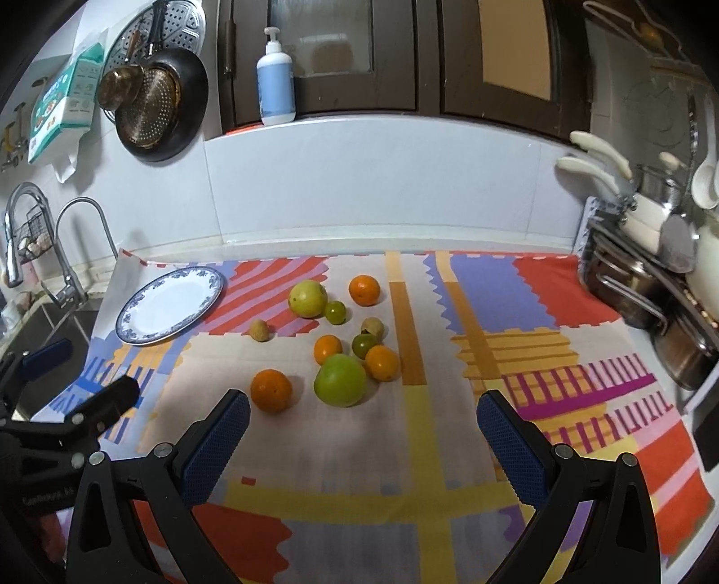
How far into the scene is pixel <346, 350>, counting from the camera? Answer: Approx. 12.4 inches.
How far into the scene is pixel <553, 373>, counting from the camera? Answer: Approx. 10.6 inches.
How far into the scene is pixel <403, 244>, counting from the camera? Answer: Approx. 18.4 inches.
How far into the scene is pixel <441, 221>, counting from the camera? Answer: Approx. 18.0 inches.
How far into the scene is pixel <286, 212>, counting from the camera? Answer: Approx. 17.7 inches.
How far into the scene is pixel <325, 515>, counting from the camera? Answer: Approx. 6.7 inches.
